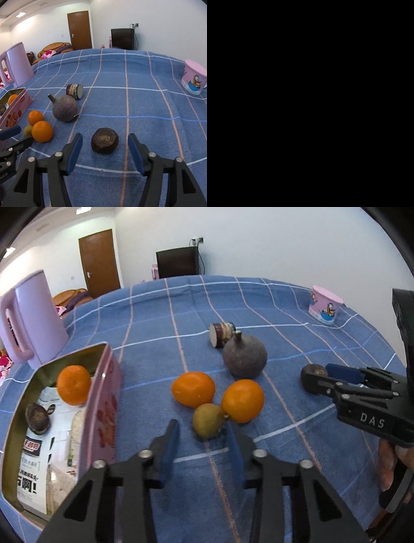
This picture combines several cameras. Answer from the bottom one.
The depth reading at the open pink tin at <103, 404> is 119 mm.
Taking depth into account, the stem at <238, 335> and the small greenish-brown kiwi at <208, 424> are 84 mm apart.
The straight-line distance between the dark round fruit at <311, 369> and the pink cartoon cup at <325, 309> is 293 mm.
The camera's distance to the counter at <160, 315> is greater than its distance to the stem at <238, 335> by 155 mm.
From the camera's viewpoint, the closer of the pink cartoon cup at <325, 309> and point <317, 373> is point <317, 373>.
